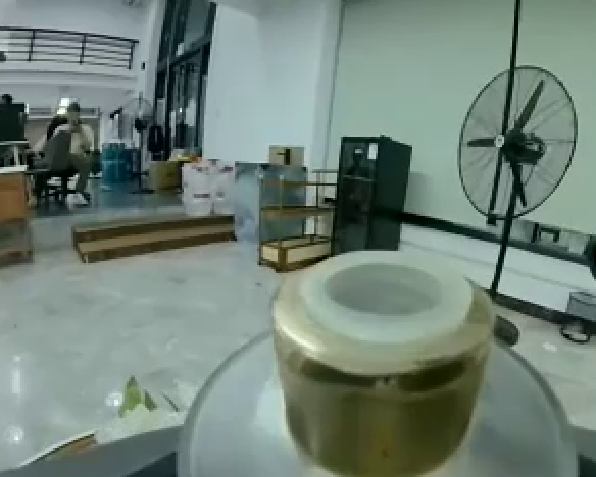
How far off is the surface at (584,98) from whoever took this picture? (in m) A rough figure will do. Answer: 1.4 metres
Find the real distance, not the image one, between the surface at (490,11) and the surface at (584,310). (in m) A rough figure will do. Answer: 2.3 metres
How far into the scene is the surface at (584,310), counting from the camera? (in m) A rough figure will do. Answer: 1.3 metres
